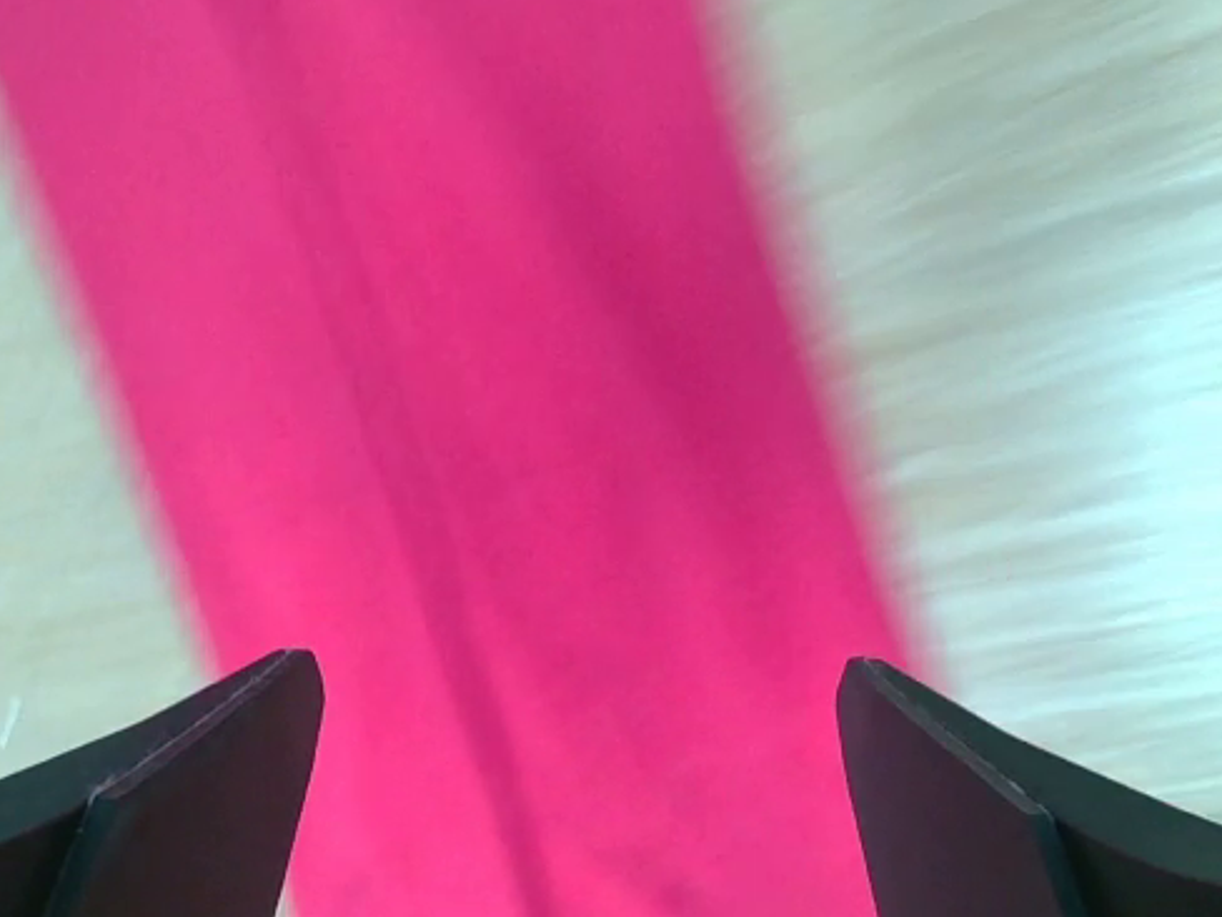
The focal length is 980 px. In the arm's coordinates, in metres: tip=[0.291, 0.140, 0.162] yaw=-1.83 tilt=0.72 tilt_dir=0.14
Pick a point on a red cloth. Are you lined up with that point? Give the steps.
Red cloth: at (404, 229)
Going straight down, the gripper lands at: (739, 517)
Offset right in the picture ≈ -0.102 m
Offset up in the picture ≈ 0.081 m
Picture right, in the arm's axes = (cos(yaw), sin(yaw)) = (cos(-1.83), sin(-1.83)) = (-0.256, -0.967)
Picture up, in the arm's axes = (-sin(yaw), cos(yaw)) = (0.967, -0.256)
Move = offset right · picture right + offset up · picture up = -0.102 · (-0.256, -0.967) + 0.081 · (0.967, -0.256) = (0.104, 0.078) m
New position = tip + move = (0.291, 0.140) + (0.104, 0.078) = (0.395, 0.218) m
Distance to move = √(0.104² + 0.078²) = 0.130 m
Lined up (within 0.02 m)? 0.130 ≥ 0.02, so no
